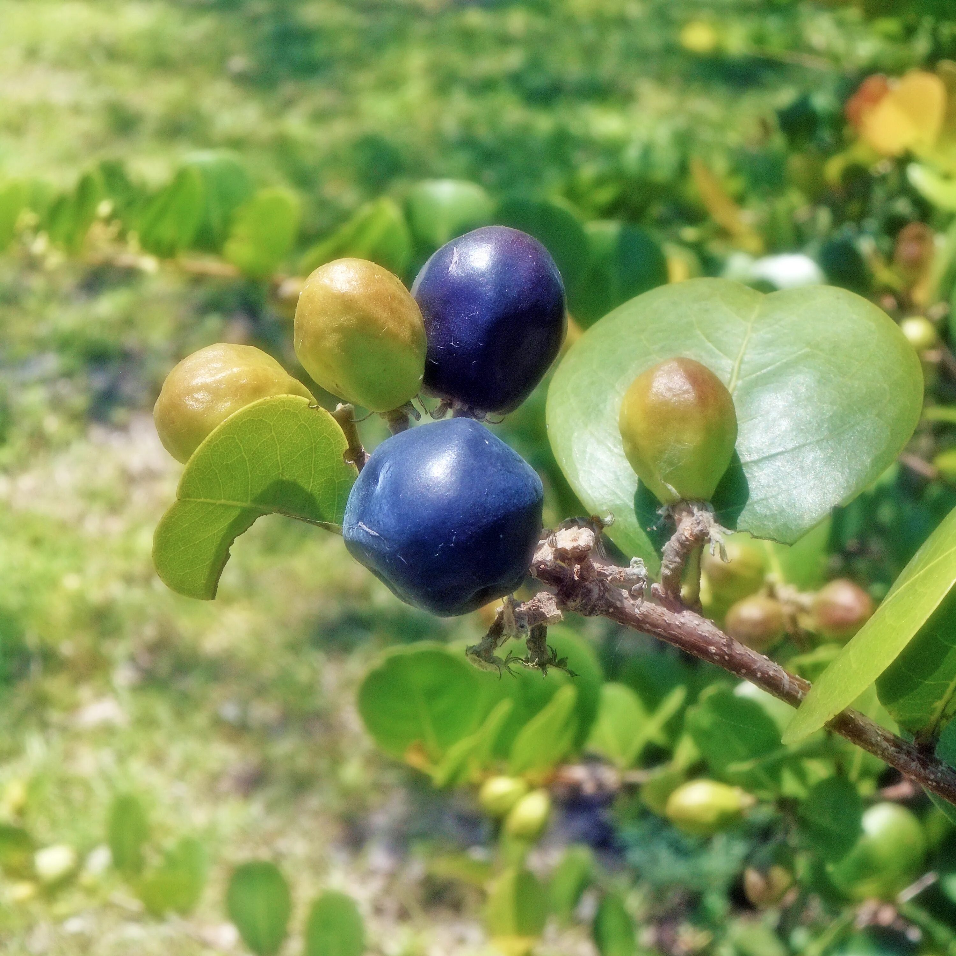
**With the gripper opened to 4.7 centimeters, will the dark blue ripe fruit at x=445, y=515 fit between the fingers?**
yes

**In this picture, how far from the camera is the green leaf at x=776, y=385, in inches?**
roughly 8.3 inches

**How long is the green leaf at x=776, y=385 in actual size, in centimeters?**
roughly 5.0 centimeters

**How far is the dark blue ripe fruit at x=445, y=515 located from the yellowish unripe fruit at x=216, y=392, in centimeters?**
roughly 3.4 centimeters

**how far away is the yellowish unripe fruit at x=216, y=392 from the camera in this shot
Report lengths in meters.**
roughly 0.185 meters

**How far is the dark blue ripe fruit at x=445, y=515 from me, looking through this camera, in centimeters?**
roughly 17.1 centimeters

